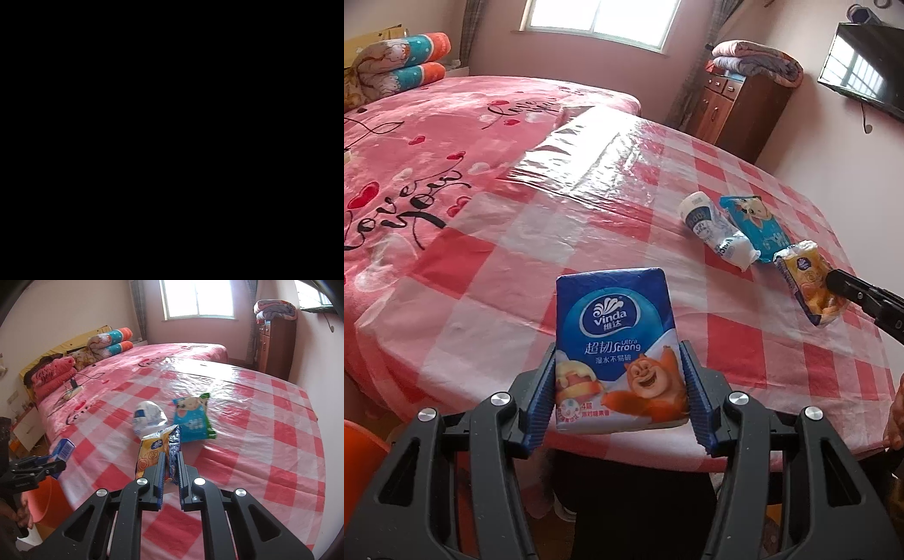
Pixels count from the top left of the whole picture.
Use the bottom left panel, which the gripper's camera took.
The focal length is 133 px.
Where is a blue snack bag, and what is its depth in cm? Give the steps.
Position in the image: (192, 419)
Endpoints: (173, 421), (207, 416)
Apparent size = √((207 − 173)² + (421 − 416)²) = 34 px
Real size ≈ 5.5 cm
Depth = focal length × real size / apparent size = 133 × 5.5 / 34 = 21.5 cm
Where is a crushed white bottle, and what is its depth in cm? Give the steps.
Position in the image: (148, 418)
Endpoints: (132, 423), (162, 410)
Apparent size = √((162 − 132)² + (423 − 410)²) = 33 px
Real size ≈ 6.2 cm
Depth = focal length × real size / apparent size = 133 × 6.2 / 33 = 25.0 cm
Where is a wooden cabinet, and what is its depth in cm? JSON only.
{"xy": [275, 347], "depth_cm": 87.7}
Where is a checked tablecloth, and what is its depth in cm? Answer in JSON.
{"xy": [258, 431], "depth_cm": 20.3}
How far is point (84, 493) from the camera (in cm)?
15.6
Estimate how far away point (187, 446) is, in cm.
20.5
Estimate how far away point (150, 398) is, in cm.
31.9
